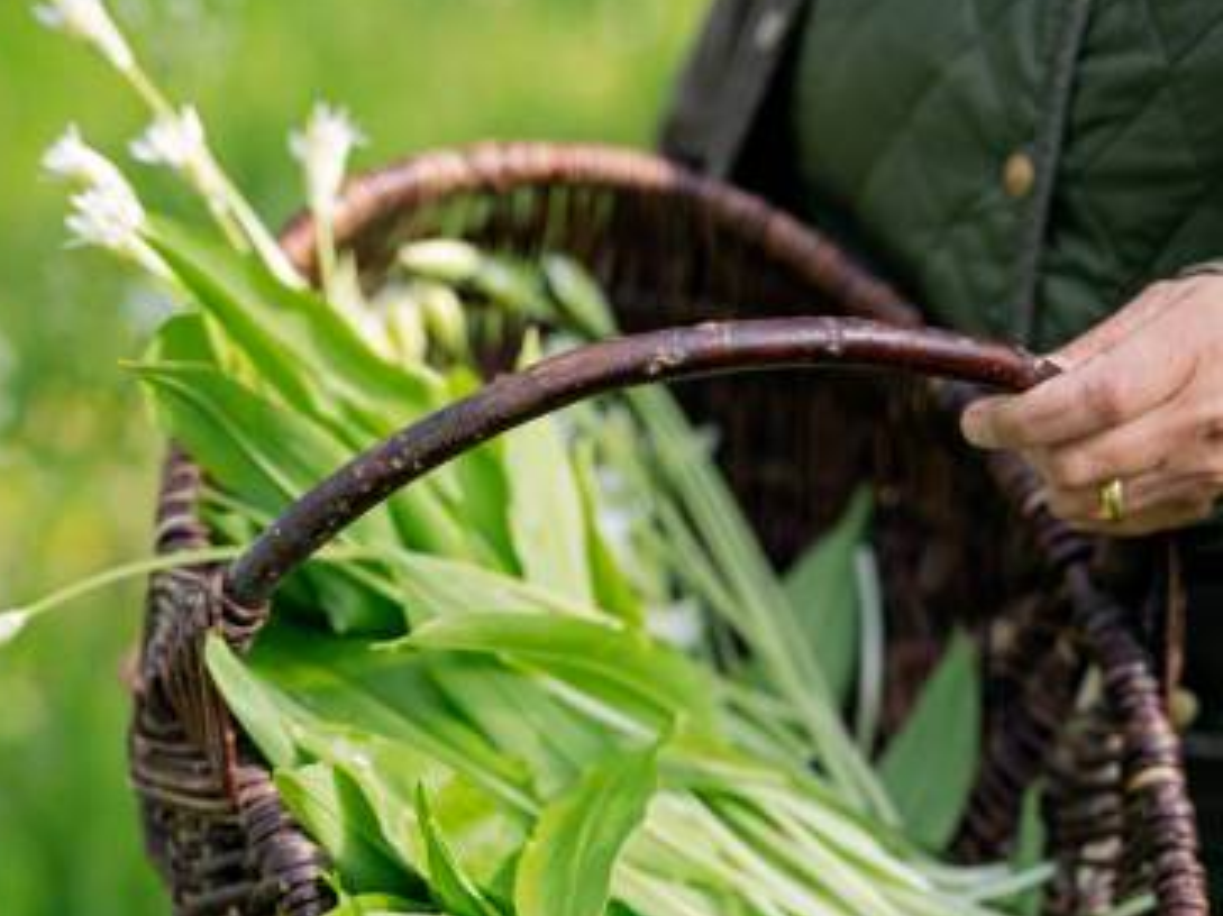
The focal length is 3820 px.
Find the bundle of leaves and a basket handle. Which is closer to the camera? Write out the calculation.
Bundle of leaves: at (611, 752), depth ≈ 142.4 cm
Basket handle: at (604, 378), depth ≈ 125.1 cm
Compare the depths: 125.1 < 142.4
Answer: basket handle
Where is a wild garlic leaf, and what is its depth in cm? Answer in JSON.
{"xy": [577, 873], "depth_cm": 129.3}
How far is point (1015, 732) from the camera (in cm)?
152.6
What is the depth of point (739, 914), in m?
1.42
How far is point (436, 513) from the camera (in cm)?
143.4
